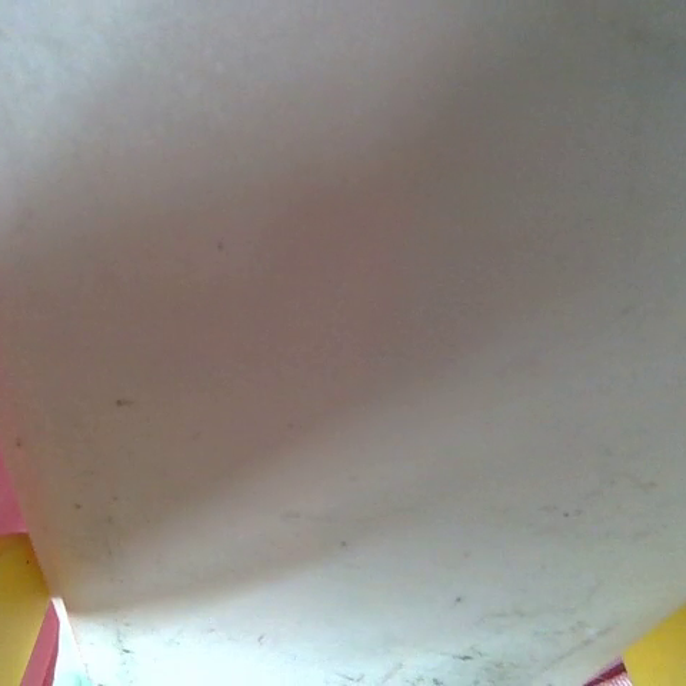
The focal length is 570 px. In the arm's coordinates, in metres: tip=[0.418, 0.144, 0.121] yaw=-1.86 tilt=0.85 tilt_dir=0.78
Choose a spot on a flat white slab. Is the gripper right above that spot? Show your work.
Flat white slab: pixel (366, 285)
Spot straight below the gripper: (325, 561)
Gap right in the image ≈ 0.020 m
Gap up in the image ≈ 0.045 m
Image right, in the arm's axes = (cos(yaw), sin(yaw)) = (cos(-1.86), sin(-1.86)) = (-0.285, -0.958)
Image up, in the arm's axes = (-sin(yaw), cos(yaw)) = (0.958, -0.285)
Move = gap right * image right + gap up * image up = 0.020 * (-0.285, -0.958) + 0.045 * (0.958, -0.285) = (0.037, -0.032) m
New position = tip + move = (0.418, 0.144) + (0.037, -0.032) = (0.455, 0.112) m
Length of the move = sqrt(0.037^2 + (-0.032)^2) = 0.049 m
Lined up (within 0.02 m)? 0.049 >= 0.02, so no
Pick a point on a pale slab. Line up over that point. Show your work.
Pale slab: pixel (366, 358)
Spot straight below the gripper: (325, 561)
Gap right in the image ≈ 0.019 m
Gap up in the image ≈ 0.036 m
Image right, in the arm's axes = (cos(yaw), sin(yaw)) = (cos(-1.86), sin(-1.86)) = (-0.285, -0.958)
Image up, in the arm's axes = (-sin(yaw), cos(yaw)) = (0.958, -0.285)
Move = gap right * image right + gap up * image up = 0.019 * (-0.285, -0.958) + 0.036 * (0.958, -0.285) = (0.029, -0.028) m
New position = tip + move = (0.418, 0.144) + (0.029, -0.028) = (0.447, 0.116) m
Length of the move = sqrt(0.029^2 + (-0.028)^2) = 0.040 m
Lined up already (within 0.02 m)? 0.040 >= 0.02, so no
